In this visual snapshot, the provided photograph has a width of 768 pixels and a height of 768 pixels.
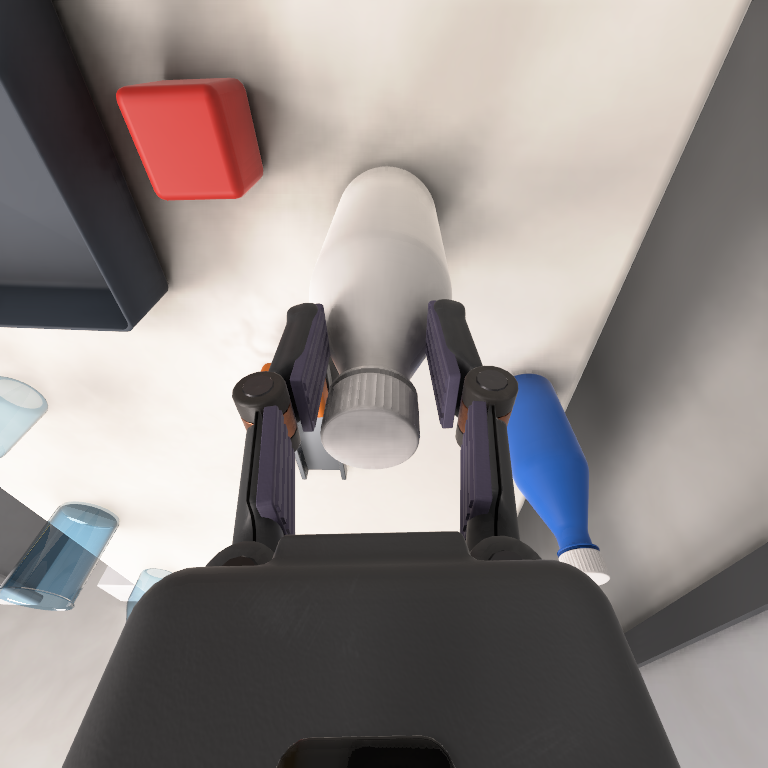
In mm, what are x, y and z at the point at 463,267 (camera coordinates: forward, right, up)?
(285, 62, 91)

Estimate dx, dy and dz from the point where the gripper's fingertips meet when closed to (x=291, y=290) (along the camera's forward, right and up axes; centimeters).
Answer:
(16.7, -7.4, 6.5)

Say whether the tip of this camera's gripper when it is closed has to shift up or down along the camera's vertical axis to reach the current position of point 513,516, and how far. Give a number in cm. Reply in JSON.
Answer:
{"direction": "down", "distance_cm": 4.2}

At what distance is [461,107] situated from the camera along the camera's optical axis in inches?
8.55

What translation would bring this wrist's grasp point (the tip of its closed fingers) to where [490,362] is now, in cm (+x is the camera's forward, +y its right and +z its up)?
(21.4, 10.5, 0.8)

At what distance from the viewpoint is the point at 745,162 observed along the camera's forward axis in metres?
0.54

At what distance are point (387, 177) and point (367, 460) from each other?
174mm

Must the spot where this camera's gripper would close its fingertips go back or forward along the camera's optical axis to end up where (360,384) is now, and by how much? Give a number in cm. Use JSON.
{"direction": "back", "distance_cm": 2.3}

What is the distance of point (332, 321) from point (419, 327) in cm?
3.5

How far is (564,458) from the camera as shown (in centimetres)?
28.2

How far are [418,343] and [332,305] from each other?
38 millimetres

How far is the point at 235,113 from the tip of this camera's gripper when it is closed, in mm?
166

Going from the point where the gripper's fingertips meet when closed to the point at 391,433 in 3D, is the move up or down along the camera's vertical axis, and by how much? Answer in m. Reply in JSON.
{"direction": "down", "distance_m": 0.028}

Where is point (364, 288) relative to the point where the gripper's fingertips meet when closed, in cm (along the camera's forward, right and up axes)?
(0.6, -0.5, 2.4)

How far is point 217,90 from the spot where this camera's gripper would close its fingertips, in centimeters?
15.9

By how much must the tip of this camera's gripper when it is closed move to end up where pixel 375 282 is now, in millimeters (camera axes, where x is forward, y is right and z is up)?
(7, -1, 27)

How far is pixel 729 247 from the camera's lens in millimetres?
568

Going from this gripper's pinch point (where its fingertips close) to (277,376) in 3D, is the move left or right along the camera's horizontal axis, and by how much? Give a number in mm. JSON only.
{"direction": "left", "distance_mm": 28}

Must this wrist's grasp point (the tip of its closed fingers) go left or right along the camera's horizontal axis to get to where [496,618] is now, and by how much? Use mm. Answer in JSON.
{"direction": "right", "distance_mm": 18}

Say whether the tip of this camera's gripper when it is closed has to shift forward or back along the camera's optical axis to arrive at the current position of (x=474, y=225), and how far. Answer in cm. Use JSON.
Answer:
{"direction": "forward", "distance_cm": 12.8}
